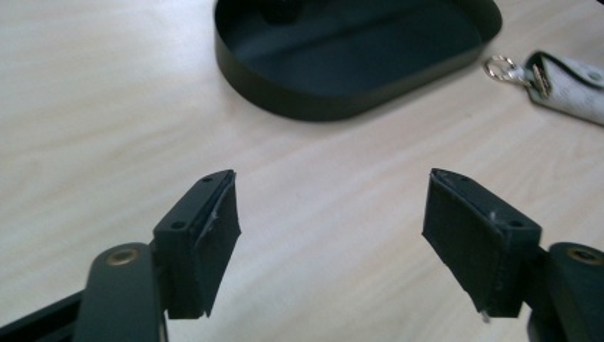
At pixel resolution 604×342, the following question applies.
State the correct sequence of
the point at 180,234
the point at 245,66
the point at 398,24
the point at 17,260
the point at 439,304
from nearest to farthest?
the point at 180,234 → the point at 17,260 → the point at 439,304 → the point at 245,66 → the point at 398,24

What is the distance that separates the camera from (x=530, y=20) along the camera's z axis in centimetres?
37.9

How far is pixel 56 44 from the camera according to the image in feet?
0.718

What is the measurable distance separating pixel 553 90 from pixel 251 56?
269mm

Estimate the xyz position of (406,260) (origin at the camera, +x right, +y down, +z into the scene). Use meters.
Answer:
(0.063, 0.054, 0.186)

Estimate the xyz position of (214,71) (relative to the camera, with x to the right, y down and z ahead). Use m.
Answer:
(-0.067, -0.075, 0.234)

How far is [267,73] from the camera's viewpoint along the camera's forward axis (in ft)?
0.795

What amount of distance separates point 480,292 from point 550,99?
0.288 metres

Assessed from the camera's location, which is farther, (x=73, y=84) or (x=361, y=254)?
(x=73, y=84)

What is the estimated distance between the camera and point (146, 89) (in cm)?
21.4

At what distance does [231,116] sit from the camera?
0.216 meters

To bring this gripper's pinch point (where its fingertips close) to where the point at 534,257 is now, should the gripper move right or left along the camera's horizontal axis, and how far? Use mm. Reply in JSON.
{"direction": "right", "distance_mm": 42}

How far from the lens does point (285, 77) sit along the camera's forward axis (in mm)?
244

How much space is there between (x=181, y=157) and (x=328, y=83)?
0.423ft

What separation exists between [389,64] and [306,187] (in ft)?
0.499

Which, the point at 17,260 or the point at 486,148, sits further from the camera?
the point at 486,148

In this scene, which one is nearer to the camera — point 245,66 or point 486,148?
point 245,66

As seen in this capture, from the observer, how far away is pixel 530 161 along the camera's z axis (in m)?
0.250

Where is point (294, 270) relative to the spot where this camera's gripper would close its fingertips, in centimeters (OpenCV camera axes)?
(-1.4, 4.7, 5.7)

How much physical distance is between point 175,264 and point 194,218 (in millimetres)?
11

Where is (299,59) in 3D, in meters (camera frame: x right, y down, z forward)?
(-0.002, -0.094, 0.258)

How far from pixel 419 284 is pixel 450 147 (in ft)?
0.377

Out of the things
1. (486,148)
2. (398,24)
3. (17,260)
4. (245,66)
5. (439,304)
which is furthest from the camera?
(398,24)

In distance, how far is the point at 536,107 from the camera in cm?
28.9

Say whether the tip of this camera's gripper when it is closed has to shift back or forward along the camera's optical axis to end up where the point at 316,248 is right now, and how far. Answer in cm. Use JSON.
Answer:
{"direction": "forward", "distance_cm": 6.6}

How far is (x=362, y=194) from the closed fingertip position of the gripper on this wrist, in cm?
9.6

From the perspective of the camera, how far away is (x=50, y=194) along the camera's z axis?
0.167 m
